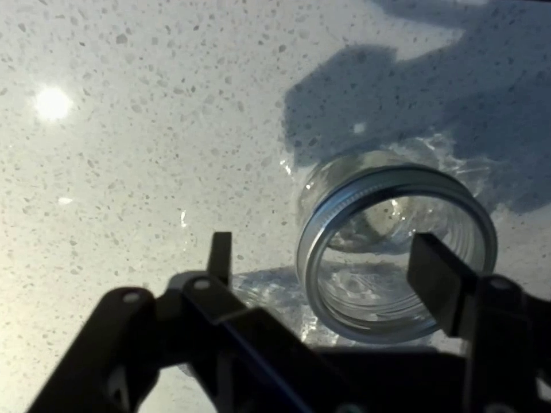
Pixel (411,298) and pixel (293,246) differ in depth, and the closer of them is pixel (411,298).
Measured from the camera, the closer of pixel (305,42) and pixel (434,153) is pixel (305,42).
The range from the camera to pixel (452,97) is 23.6 cm.
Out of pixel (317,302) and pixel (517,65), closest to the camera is pixel (317,302).
